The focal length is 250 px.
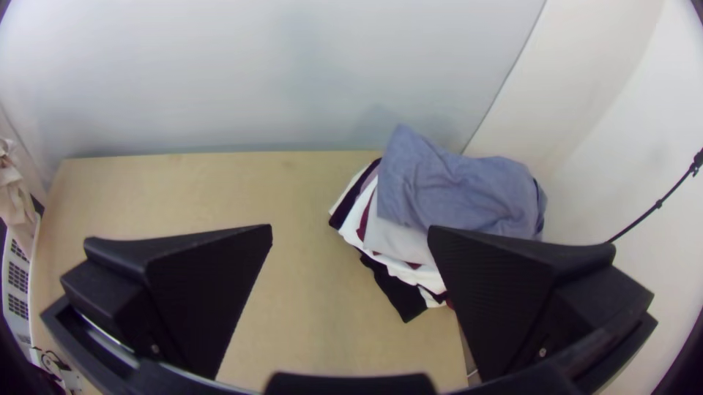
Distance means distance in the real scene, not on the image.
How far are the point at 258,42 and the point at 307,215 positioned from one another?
36.6 cm

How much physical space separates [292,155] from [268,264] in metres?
0.27

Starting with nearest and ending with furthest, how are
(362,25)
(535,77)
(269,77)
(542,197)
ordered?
(542,197), (362,25), (269,77), (535,77)

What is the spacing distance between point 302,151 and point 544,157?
1.21m

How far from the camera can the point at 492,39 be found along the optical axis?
1.627 feet

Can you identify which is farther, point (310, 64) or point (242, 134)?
point (242, 134)

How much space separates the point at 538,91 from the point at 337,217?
762 millimetres

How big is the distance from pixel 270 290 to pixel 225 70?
1.469 feet

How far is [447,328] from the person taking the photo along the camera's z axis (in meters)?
0.40

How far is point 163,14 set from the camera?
0.30 metres

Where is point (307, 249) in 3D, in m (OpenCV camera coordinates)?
(-0.086, 0.159, 0.464)

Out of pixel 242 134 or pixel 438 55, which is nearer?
pixel 438 55

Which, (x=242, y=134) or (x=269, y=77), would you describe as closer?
(x=269, y=77)

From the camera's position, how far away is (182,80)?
1.433ft

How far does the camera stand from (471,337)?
6.5cm

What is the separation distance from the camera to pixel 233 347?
0.32 meters

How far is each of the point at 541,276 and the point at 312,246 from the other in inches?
18.26

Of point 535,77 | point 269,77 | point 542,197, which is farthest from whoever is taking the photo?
point 535,77

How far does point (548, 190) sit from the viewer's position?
1.31 m

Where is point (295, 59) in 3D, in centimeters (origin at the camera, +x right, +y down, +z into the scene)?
(-11.7, -22.3, 47.7)

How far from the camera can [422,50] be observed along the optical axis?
0.51m

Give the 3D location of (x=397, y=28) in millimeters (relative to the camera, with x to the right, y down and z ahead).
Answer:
(93, -286, 457)

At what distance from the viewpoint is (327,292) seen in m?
0.42
